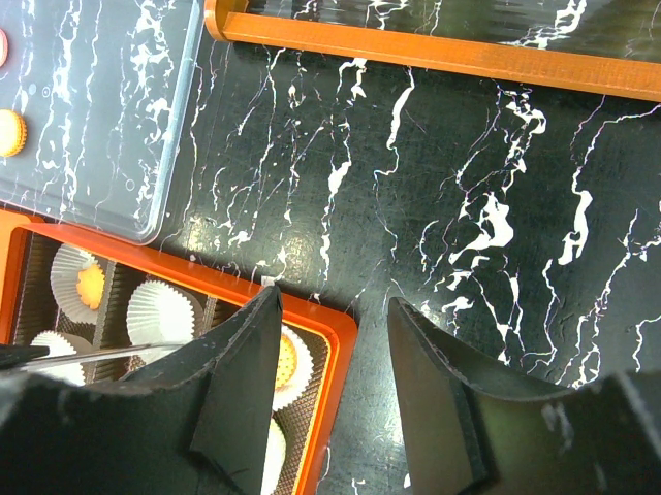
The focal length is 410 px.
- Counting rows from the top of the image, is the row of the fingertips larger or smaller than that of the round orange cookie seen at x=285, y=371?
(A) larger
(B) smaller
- B
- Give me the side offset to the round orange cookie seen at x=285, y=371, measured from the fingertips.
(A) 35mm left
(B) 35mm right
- A
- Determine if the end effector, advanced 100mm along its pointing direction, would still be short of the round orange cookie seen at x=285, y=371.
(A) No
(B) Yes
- A
